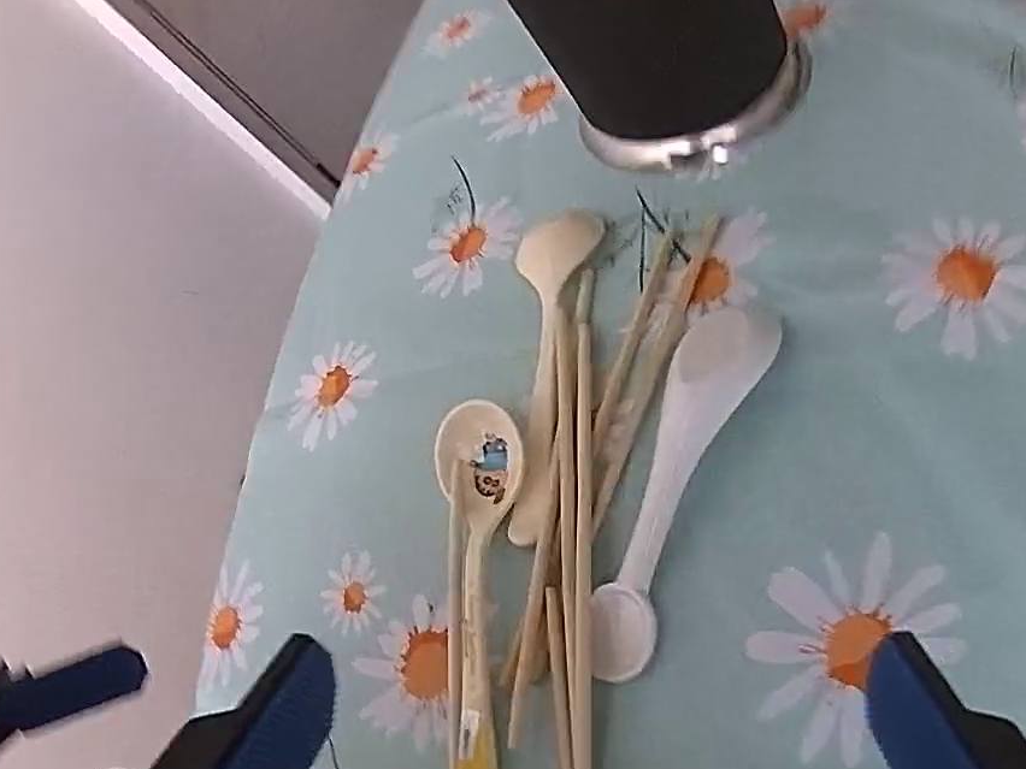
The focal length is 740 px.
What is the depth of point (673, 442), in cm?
24.0
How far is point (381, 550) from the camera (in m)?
0.298
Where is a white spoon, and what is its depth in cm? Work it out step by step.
Position in the image: (720, 360)
Edge pixels: (594, 671), (743, 310)
Apparent span = sqrt((743 - 594)^2 + (671 - 310)^2) = 391 px
True span: about 13.3 cm
Depth = focal length * true span / apparent span = 740 * 13.3 / 391 = 25.2 cm
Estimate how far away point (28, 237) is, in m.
1.061
